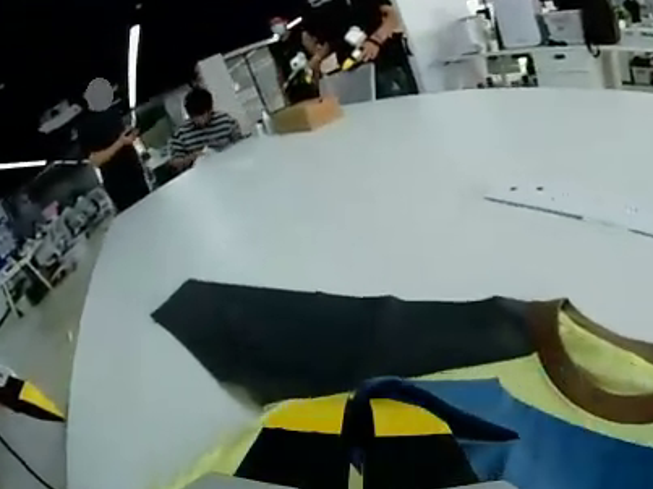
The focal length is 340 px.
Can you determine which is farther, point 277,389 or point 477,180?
point 477,180

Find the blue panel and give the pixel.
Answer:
(631, 473)

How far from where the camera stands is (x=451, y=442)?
70 mm

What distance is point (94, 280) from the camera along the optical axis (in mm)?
720

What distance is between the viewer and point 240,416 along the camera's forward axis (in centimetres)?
24.1

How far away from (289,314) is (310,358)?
0.070 m

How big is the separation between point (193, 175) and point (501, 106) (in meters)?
1.202

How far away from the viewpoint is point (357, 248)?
1.285ft

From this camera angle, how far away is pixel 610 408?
0.126 meters

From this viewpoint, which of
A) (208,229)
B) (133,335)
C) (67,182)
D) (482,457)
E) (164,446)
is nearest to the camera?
(482,457)

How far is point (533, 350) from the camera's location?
18.7 cm

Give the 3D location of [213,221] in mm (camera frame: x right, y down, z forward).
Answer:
(-240, -48, 698)

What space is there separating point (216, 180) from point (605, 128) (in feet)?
3.411

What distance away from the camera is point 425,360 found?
0.223 meters

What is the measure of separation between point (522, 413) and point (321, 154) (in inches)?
29.53

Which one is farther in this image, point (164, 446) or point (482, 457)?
point (164, 446)

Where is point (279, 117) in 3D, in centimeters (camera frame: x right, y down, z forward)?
(-19.0, -49.9, 128.2)

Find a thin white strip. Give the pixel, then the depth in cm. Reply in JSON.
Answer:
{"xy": [611, 212], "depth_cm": 25.8}

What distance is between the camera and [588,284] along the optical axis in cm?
21.2
